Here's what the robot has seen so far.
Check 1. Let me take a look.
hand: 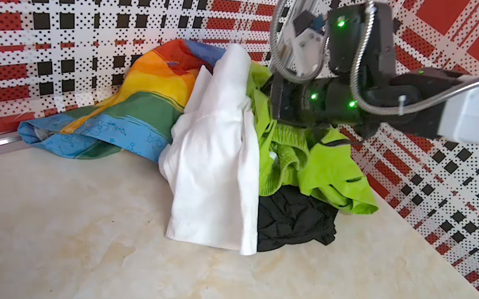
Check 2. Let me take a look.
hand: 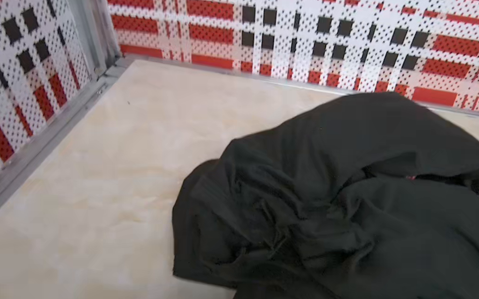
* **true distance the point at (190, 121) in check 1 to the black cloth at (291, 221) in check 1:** 8 in.
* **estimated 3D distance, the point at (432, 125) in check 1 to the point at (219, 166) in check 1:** 10 in.
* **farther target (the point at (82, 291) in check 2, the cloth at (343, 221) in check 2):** The point at (82, 291) in check 2.
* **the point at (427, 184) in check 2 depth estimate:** 8 in.
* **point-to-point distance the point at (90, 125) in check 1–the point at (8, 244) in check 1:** 7 in.
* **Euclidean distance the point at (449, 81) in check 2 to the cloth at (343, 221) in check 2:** 16 in.
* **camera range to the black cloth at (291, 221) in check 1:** 19 in.
